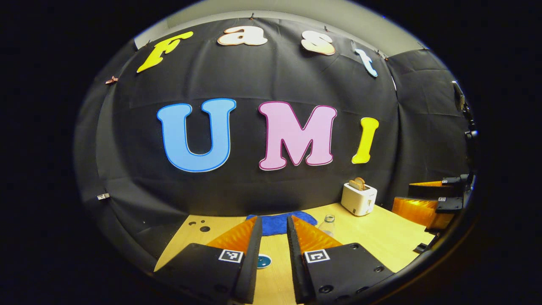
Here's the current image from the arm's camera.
Question: Point (254, 106) is how far from the camera?
[A] 49.5 centimetres [B] 93.5 centimetres
Answer: A

Question: Could you check which is nearer to the camera, point (194, 192) or the bottle at (327, 223)?
[A] point (194, 192) [B] the bottle at (327, 223)
Answer: B

Question: depth from camera for point (176, 153)
[A] 45.5 centimetres [B] 96.1 centimetres [C] 203.1 centimetres [D] 21.5 centimetres
Answer: A

Question: Measure how far the bottle at (327, 223) and point (254, 106) are from each other.
[A] 96.3 centimetres [B] 52.8 centimetres
Answer: B

Question: Can you tell how far point (318, 223) is from the camera?
[A] 14.6 centimetres [B] 113.2 centimetres [C] 57.2 centimetres [D] 28.9 centimetres
Answer: C

